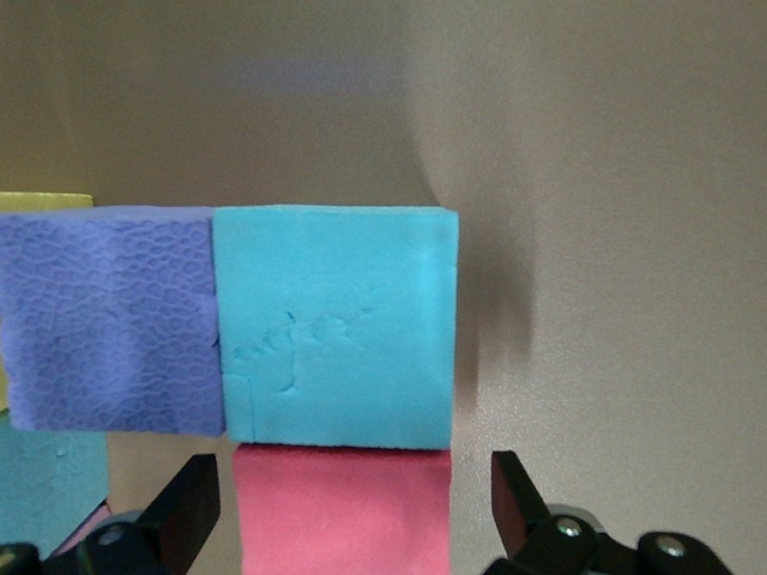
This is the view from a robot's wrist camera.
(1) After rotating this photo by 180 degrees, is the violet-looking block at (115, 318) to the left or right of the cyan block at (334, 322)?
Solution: right
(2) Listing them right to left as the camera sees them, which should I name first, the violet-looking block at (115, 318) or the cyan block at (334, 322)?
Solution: the cyan block
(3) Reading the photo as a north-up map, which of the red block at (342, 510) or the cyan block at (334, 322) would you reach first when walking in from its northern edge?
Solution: the cyan block
